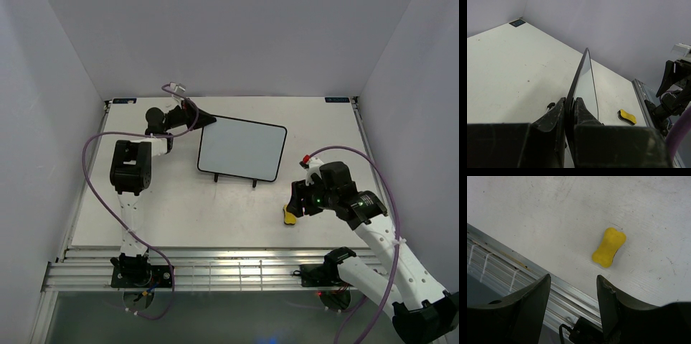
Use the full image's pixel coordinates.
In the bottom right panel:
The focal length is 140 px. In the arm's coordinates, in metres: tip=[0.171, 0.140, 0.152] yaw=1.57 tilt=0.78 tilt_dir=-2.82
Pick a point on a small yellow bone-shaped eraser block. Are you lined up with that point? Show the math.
Small yellow bone-shaped eraser block: at (608, 247)
Where the gripper would land if it went straight down: (594, 261)
Gap right in the image ≈ 0.026 m
Gap up in the image ≈ 0.028 m
Image right, in the arm's axes = (cos(yaw), sin(yaw)) = (cos(1.57), sin(1.57)) = (0.001, 1.000)
Image up, in the arm's axes = (-sin(yaw), cos(yaw)) = (-1.000, 0.001)
Move = gap right * image right + gap up * image up = 0.026 * (0.001, 1.000) + 0.028 * (-1.000, 0.001) = (-0.028, 0.026) m
Target = tip + move = (0.171, 0.140) + (-0.028, 0.026) = (0.143, 0.166) m
Distance to move = sqrt((-0.028)^2 + 0.026^2) = 0.038 m
Lined up (within 0.02 m)? 0.038 >= 0.02, so no
